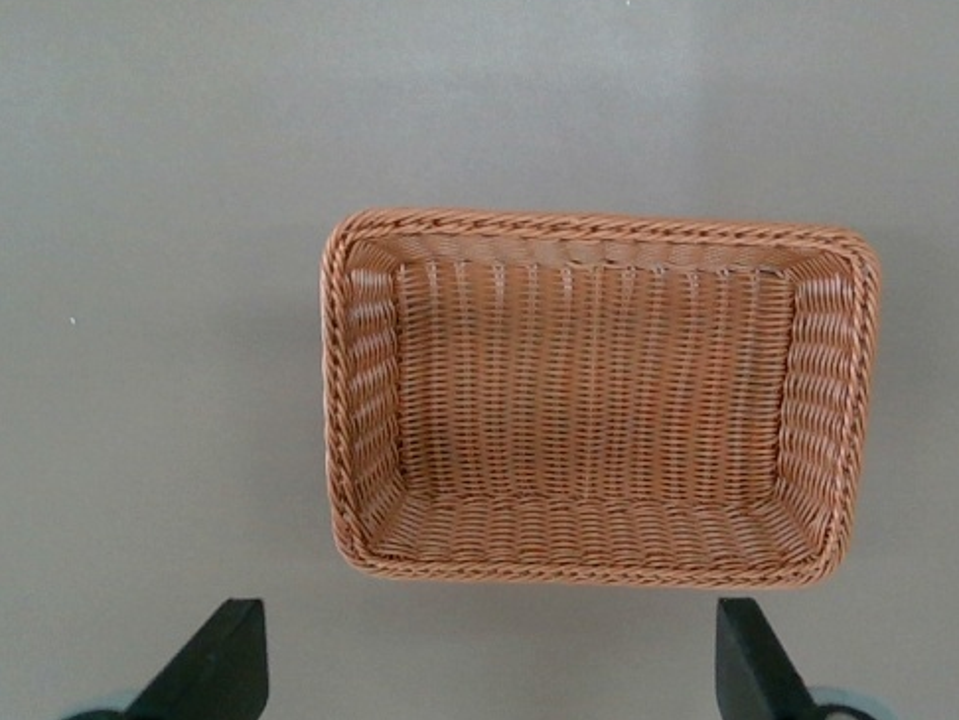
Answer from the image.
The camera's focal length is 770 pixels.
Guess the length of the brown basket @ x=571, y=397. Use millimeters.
337 millimeters
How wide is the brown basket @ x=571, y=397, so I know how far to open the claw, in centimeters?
23.8 centimeters
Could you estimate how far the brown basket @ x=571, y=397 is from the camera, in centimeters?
53.3 centimeters
